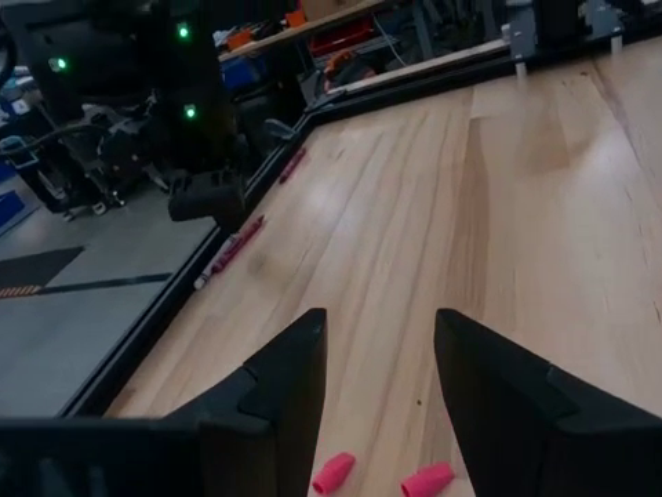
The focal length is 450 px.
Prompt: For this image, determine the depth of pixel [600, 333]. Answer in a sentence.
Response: The camera is 23.2 cm from pixel [600, 333].

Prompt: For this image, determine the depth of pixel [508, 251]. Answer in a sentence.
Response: The camera is 31.2 cm from pixel [508, 251].

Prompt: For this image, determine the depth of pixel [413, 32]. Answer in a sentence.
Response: The camera is 295.7 cm from pixel [413, 32].

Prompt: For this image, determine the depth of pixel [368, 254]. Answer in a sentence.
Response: The camera is 37.4 cm from pixel [368, 254].

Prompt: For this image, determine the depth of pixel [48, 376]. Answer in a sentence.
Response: The camera is 208.7 cm from pixel [48, 376].

